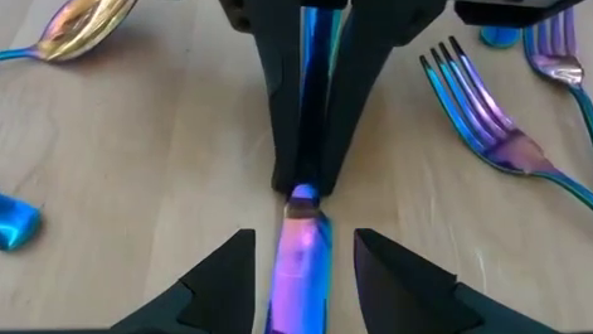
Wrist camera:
**Question:** What distance is the spot at column 384, row 145 from the camera at?
**Answer:** 173mm.

**Question:** What is the distance between the spot at column 384, row 145 and the spot at column 106, row 88, measured point to point?
**Answer:** 130mm.

**Question:** how far away is the spot at column 47, row 122 from the camera in this shot
**Answer:** 177mm.

**Question:** Work out which of the spot at column 373, row 227 and the spot at column 106, row 88 is closer to the camera.
**Answer:** The spot at column 373, row 227.

**Question:** How far back from the lens is the spot at column 45, row 25?
**Answer:** 209mm.

**Question:** So how far away from us is the spot at column 367, row 224 in this picture?
**Answer:** 154mm.

**Question:** 300mm: is the spot at column 484, row 250 farther than that from the camera? Answer yes or no.
**Answer:** No.

